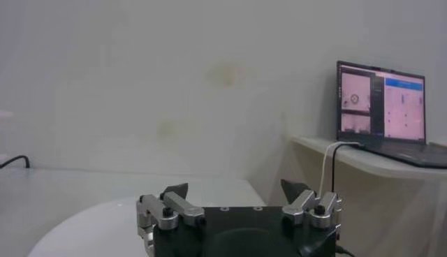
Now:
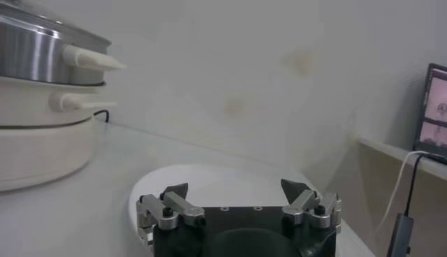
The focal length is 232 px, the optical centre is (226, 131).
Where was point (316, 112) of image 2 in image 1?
[248, 120]
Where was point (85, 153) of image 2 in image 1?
out of view
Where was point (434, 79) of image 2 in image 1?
[343, 74]
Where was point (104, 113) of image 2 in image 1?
[21, 159]
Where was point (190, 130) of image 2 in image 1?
[124, 160]
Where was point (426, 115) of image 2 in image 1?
[343, 107]
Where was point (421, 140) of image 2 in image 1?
[342, 129]
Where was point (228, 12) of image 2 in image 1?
[143, 35]
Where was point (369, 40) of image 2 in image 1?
[283, 47]
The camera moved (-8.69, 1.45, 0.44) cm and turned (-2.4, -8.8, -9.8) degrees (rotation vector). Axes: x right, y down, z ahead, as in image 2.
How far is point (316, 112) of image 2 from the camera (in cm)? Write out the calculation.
Match in image 1: (248, 120)
Lens distortion: small
Corrected for the turn = (248, 120) rotated by (2.4, 8.8, 9.8) degrees = (287, 117)
Parallax in x = 287 - 316 = -29 px
Pixels from centre = 287 - 226 = 61 px
Depth = (focal length · move right - pixels from centre · move ahead) / parallax = (232 · (-8.69) - 61 · 0.44) / (-29) = (-2016.08 - 26.84) / (-29) = -2042.92 / (-29) = 70.4 cm
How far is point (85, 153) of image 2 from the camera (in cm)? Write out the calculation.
Match in image 1: out of view, so can't triangulate
Depth by eye ≈ 38.8 cm
